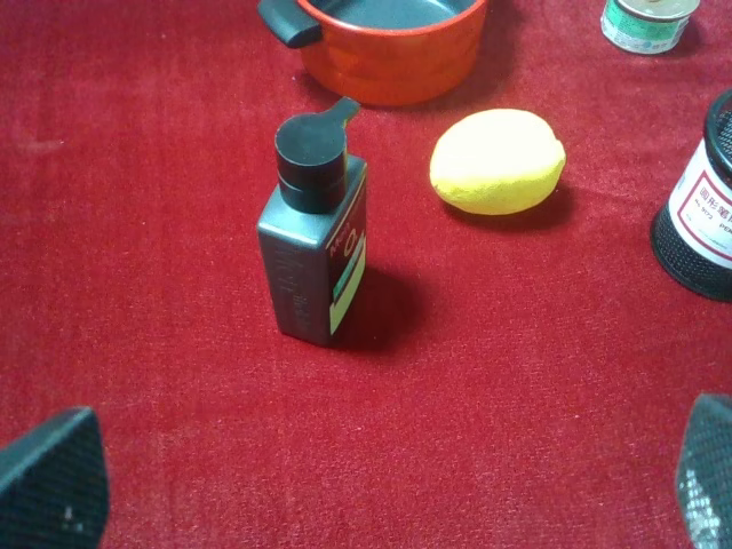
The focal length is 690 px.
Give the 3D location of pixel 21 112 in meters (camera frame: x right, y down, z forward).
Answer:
(-0.245, -0.113, 0.500)

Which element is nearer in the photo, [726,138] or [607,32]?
[726,138]

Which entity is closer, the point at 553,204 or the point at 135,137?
the point at 553,204

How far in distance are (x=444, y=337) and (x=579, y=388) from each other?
3.07 inches

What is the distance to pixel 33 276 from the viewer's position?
42.4cm

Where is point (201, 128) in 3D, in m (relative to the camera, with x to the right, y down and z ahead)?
(-0.115, -0.100, 0.491)

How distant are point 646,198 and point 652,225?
26mm

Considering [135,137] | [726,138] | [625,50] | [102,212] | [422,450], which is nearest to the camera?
[422,450]

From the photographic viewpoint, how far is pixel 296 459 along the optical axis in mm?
362

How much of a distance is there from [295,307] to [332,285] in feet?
0.096

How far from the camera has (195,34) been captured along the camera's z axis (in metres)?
0.545

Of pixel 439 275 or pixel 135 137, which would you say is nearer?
pixel 439 275

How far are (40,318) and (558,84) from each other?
1.261 feet

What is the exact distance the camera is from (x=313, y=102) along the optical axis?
19.87 inches

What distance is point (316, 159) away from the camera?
29.6 centimetres

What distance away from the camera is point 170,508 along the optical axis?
34.8 cm

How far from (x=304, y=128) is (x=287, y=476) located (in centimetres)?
17.5

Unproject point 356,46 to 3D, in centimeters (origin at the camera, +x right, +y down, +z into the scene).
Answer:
(-0.6, -14.6, 45.4)

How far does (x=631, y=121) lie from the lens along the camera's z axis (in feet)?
1.618

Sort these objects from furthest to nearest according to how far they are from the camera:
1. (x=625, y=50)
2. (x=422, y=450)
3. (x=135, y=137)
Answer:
(x=625, y=50) > (x=135, y=137) > (x=422, y=450)

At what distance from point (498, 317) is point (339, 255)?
0.383 feet

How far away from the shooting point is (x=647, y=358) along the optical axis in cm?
39.2

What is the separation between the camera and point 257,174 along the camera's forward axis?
46.7 centimetres
